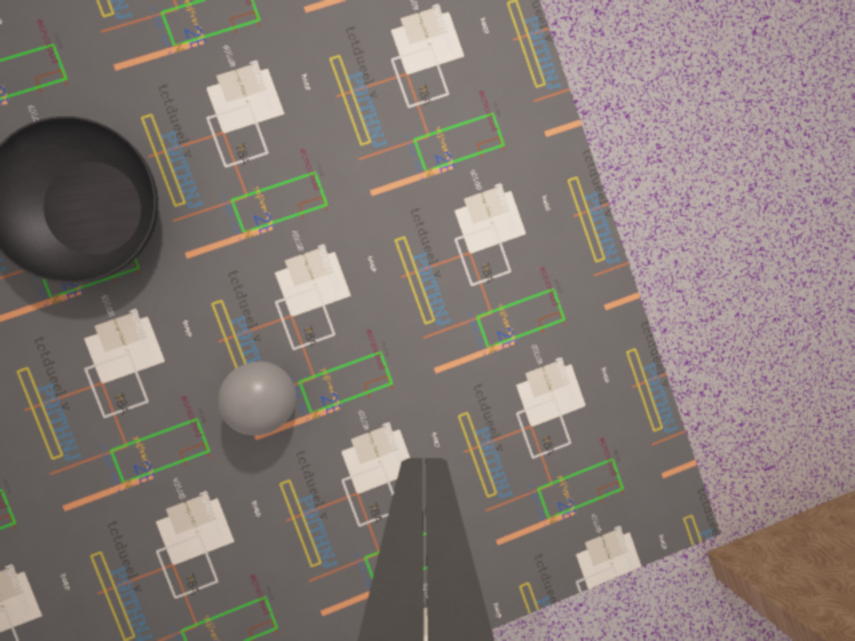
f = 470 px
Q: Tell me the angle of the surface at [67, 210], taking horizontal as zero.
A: 0 deg.
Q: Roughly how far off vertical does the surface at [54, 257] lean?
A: 51 deg.
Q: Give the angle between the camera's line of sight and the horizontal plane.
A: 85 deg.
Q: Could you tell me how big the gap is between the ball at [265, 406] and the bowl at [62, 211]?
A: 11.2 centimeters.
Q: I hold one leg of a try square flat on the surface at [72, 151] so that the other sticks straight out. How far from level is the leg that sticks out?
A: 54 deg.
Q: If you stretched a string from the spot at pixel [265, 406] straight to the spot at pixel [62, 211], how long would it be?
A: 23.1 centimeters.
